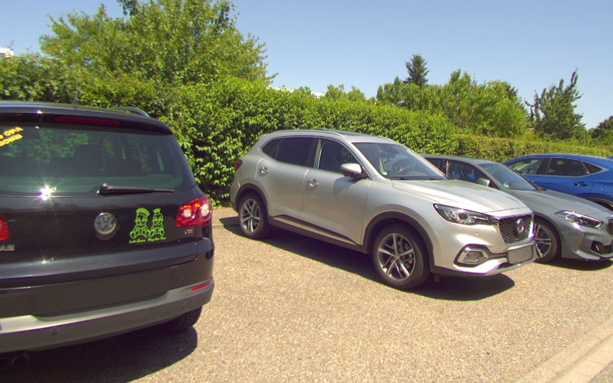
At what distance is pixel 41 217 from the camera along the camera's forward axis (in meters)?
2.28

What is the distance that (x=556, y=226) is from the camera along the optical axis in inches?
258

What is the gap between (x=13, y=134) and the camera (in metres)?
2.43

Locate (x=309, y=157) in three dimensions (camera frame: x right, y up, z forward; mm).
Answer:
(35, 445, 6198)

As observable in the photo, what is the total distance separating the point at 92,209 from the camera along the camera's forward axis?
248 cm

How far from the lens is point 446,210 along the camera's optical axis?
15.3 feet

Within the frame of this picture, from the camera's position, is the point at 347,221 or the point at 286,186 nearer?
the point at 347,221

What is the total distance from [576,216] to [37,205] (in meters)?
6.68

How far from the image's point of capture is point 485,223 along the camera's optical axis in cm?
455

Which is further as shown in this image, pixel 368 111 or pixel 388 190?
pixel 368 111

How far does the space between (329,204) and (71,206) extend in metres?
3.67

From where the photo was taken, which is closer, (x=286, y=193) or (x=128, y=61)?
(x=286, y=193)

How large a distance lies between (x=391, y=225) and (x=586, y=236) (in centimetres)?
318

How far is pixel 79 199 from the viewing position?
2475 mm

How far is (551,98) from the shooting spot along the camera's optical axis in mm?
28686

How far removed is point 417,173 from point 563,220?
2297 mm

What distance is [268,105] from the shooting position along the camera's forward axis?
9.67 m

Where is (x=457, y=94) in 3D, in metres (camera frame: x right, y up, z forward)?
(6.09, 3.79, 18.18)

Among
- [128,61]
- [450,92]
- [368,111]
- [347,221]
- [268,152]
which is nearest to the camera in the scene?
[347,221]

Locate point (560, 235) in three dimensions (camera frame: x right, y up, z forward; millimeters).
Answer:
(3603, -593, 6512)

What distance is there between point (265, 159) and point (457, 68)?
1339 cm

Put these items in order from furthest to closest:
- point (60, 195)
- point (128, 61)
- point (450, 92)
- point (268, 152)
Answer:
point (450, 92), point (128, 61), point (268, 152), point (60, 195)

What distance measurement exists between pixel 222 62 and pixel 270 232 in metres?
4.71
